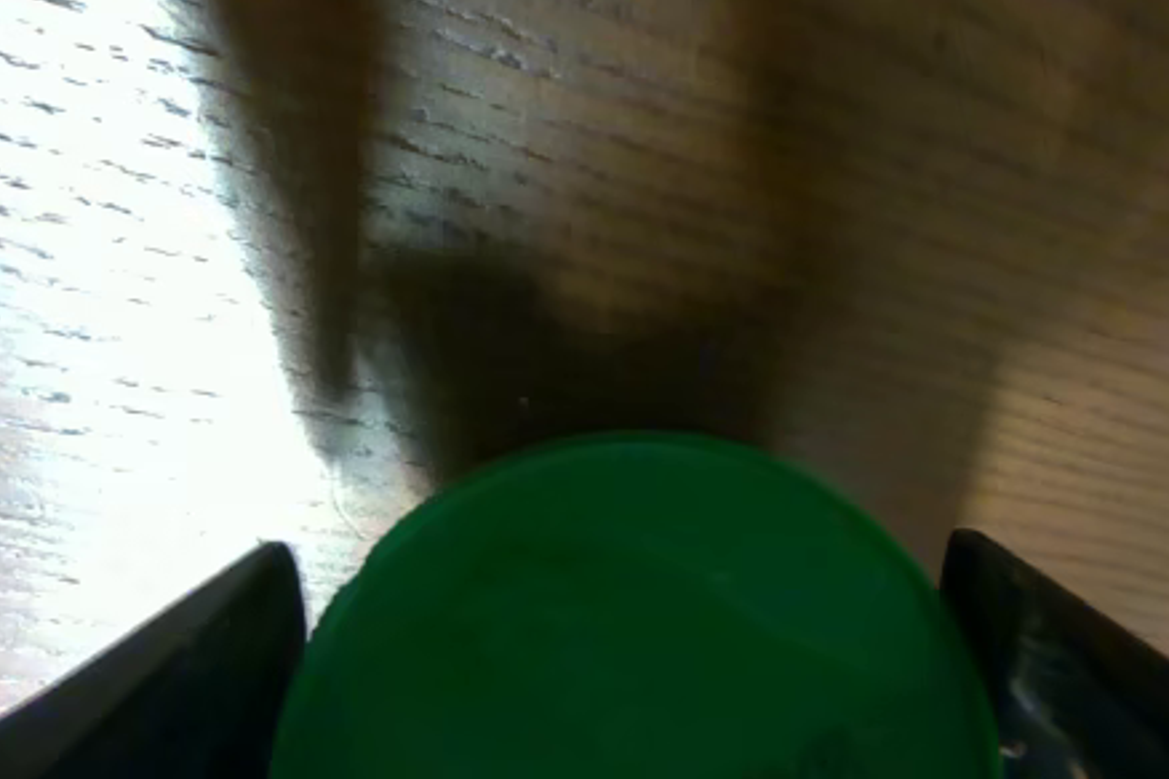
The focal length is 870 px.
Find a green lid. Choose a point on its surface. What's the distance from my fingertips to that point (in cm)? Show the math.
Where the fingertips would meet: at (604, 615), depth ≈ 9.5 cm
Green lid: at (633, 612), depth ≈ 8.0 cm
Ahead = object depth - fingertip depth = 8.0 - 9.5 = -1.5 cm
Right of the fingertips ≈ 0.3 cm
Down from the fingertips ≈ -0.6 cm
Total distance = √(ahead² + right² + down²) = √((-1.5)² + 0.3² + (-0.6)²) = 1.6 cm
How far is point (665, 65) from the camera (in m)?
0.076
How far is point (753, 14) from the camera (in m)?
0.074
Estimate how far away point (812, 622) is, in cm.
8.1
